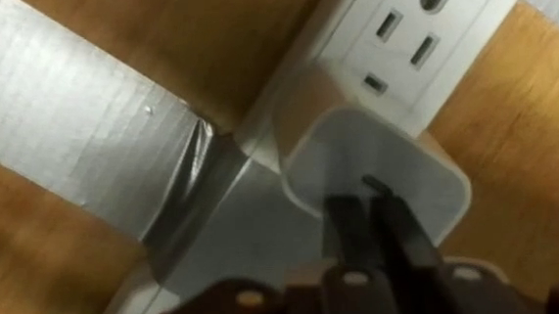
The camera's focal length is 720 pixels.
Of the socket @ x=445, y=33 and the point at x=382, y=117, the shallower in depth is the point at x=382, y=117.
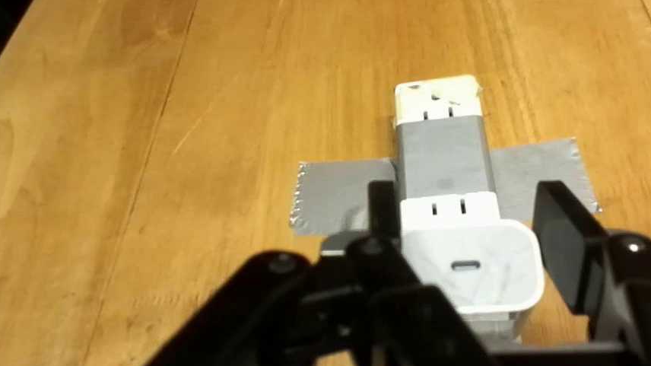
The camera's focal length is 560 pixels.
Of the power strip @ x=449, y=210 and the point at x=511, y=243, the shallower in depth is the point at x=511, y=243.
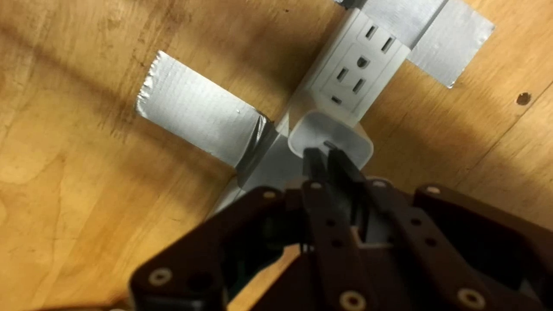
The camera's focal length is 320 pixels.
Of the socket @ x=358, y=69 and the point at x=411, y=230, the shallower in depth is the point at x=411, y=230.
